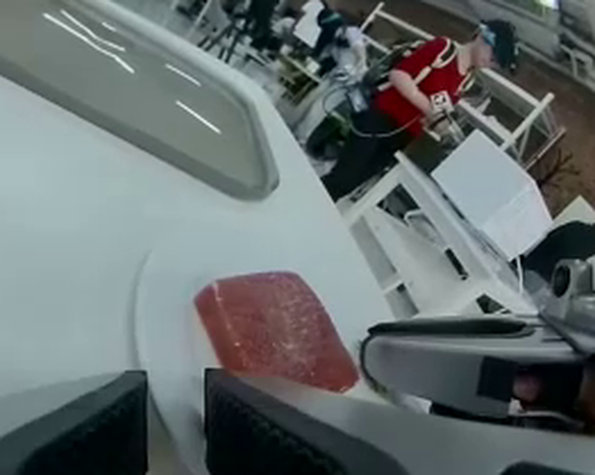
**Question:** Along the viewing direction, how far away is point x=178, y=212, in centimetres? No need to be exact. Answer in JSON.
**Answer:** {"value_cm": 18}

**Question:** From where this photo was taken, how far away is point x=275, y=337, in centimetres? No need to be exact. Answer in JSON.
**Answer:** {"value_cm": 14}

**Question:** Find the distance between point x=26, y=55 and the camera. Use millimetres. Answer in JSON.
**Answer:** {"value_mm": 159}

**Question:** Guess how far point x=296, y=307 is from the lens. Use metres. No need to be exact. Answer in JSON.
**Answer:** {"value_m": 0.16}

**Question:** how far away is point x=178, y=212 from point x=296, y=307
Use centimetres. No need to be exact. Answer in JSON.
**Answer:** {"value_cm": 8}

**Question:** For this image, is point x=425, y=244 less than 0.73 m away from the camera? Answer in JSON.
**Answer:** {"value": false}

